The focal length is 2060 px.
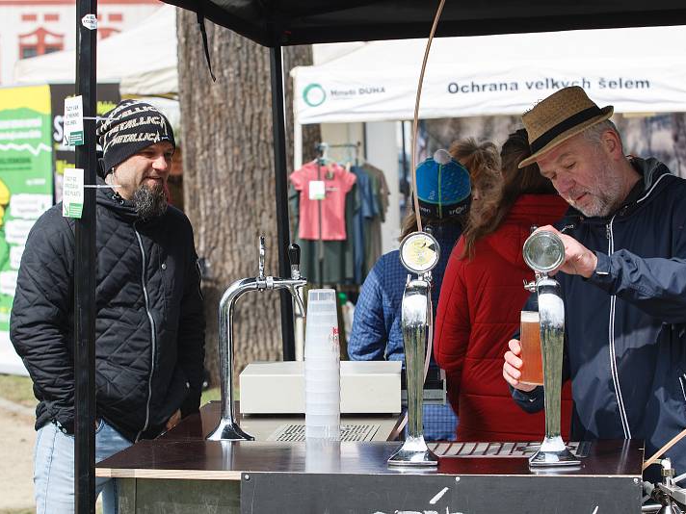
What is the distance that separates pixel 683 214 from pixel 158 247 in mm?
1912

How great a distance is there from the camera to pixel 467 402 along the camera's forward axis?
20.3ft

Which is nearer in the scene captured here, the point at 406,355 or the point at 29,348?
the point at 406,355

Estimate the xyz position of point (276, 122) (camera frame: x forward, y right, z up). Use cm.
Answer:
(774, -25, 51)

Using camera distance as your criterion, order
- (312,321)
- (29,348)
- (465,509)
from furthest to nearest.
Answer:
1. (29,348)
2. (312,321)
3. (465,509)

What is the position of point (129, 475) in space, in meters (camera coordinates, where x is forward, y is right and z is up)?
(4.33, -0.45, -0.46)

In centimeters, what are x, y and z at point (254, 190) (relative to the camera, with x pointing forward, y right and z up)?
(1521, -65, 49)

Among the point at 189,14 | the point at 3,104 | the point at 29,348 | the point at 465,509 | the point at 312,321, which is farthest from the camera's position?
the point at 3,104

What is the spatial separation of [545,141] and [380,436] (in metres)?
0.82

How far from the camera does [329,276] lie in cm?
1886

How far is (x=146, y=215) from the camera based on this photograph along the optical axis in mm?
5932

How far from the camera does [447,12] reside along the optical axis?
691cm

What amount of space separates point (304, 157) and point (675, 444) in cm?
1364

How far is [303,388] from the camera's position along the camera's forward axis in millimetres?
5258

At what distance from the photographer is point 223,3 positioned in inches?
254

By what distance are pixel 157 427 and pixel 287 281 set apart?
3.82 ft

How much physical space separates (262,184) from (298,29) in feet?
25.9

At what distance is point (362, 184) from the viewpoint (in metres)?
18.9

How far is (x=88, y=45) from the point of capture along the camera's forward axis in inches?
182

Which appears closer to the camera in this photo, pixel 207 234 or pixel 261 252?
pixel 261 252

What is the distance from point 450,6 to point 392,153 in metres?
15.2

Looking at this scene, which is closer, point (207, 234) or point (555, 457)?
point (555, 457)

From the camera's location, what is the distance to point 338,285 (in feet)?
63.1
